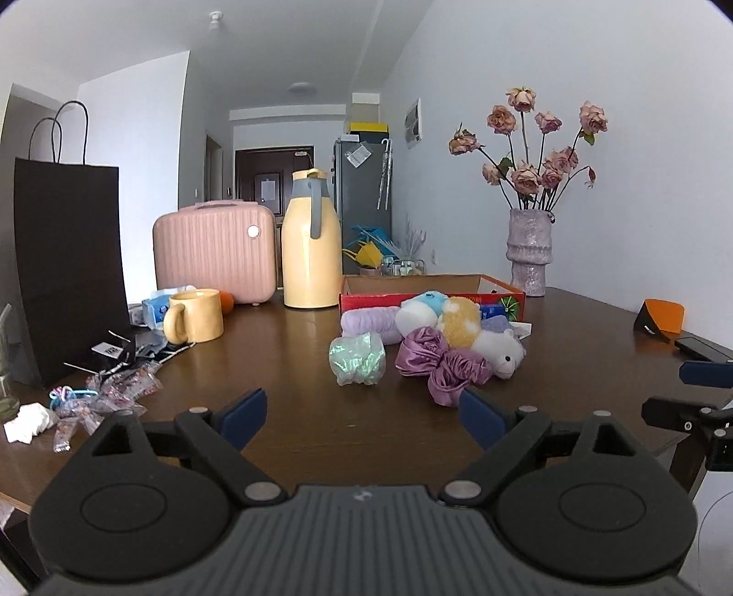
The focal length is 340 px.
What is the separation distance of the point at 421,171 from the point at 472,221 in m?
0.905

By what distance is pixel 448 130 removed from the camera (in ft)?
5.938

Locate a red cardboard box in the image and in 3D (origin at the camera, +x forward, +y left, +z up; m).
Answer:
[374,299], at (0.537, -0.015, 0.013)

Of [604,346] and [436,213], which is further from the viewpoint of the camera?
[436,213]

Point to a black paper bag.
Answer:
[69,266]

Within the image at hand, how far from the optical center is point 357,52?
103.80 inches

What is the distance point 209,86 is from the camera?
2910 mm

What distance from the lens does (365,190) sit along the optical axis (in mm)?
3238

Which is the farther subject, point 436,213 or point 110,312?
point 436,213

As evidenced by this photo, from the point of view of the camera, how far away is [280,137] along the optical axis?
4.473 m

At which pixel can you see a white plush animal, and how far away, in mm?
(502, 351), 389 mm

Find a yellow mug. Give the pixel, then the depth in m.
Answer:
(195,317), 0.517 m

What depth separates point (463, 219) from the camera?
1.759 metres

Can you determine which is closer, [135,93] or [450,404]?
[450,404]

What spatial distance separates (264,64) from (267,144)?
1775 mm

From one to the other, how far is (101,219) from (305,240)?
0.422 m

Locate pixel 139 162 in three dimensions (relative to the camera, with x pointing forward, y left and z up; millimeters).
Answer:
(2351, 1996, 1277)

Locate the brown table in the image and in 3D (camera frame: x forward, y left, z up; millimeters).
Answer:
[298, 349], at (505, 99, -62)

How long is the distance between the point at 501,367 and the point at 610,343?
0.284 metres

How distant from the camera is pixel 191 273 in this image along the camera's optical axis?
71.8 cm

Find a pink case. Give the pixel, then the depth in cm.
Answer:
(213,250), 71.9 cm

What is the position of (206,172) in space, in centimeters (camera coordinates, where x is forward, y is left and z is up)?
(348.7, 185.3, 157.6)

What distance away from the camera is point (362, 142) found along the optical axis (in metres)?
3.106
